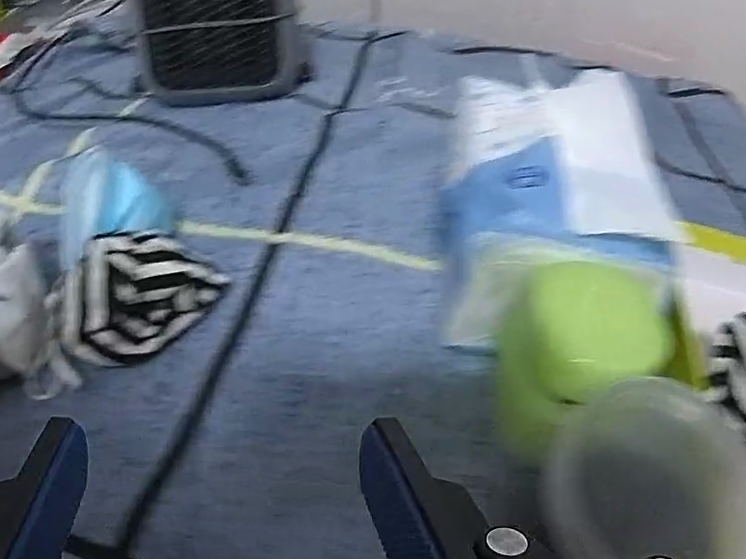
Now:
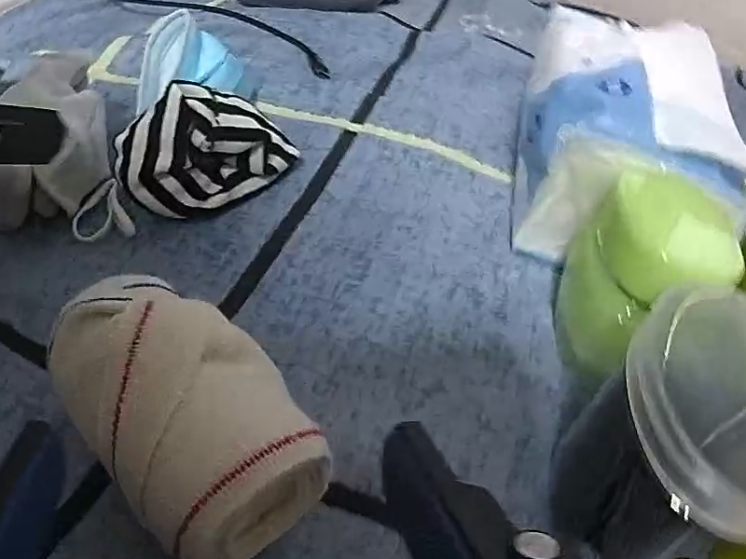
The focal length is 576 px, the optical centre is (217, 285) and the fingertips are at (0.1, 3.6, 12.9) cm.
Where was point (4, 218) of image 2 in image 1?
out of view
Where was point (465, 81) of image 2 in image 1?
[384, 164]
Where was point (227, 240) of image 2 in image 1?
[168, 382]
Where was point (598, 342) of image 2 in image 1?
[530, 441]
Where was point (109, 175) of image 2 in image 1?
[50, 336]
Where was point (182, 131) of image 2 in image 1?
[109, 288]
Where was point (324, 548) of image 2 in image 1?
out of view
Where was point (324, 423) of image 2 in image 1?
[278, 553]
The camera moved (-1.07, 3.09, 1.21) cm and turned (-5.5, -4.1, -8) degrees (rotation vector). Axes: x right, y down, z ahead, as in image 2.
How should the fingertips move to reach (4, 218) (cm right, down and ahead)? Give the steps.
Match in image 1: out of view, so can't triangulate
Depth ≈ 21.2 cm
Right of the camera ≈ -8.3 cm
Down from the camera ≈ -2.6 cm
Offset = (right, down, depth) - fingertips = (-8.3, -2.6, 21.2) - (0.1, 3.6, 12.9) = (-8.4, -6.2, 8.3) cm
Between the fingers? no
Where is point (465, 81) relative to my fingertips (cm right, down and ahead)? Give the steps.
Match in image 1: (384, 164)
Lens distortion: too large to triangulate
Depth ≈ 28.6 cm
Right of the camera ≈ 13.9 cm
Down from the camera ≈ -11.4 cm
Offset = (right, down, depth) - fingertips = (13.9, -11.4, 28.6) - (0.1, 3.6, 12.9) = (13.8, -15.0, 15.7) cm
Between the fingers? no
